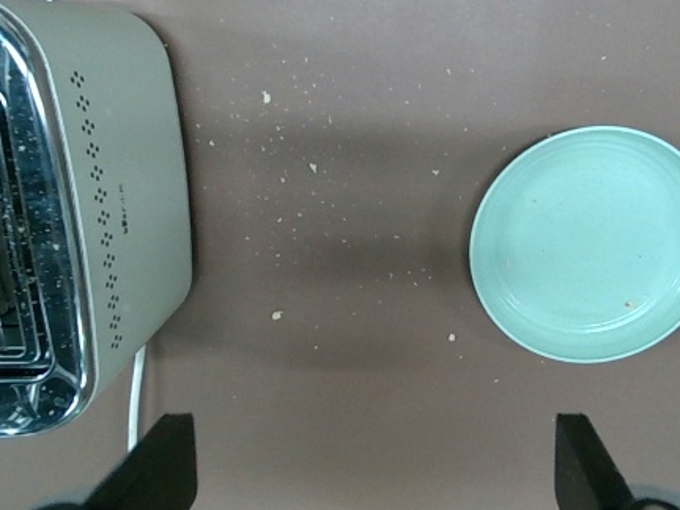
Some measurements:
**With the camera held level facing south, which way from centre lies the toaster, west or east?
A) west
B) east**
B)

**With columns numbered from the right edge, is the column shift that would bring the pale mint-green round plate at (594,236) to the centre negative or positive?
A) positive
B) negative**
A)

**Where, right or left, would the pale mint-green round plate at (594,236) be in a left-right mirrored copy of the picture?
A) right
B) left**
B)

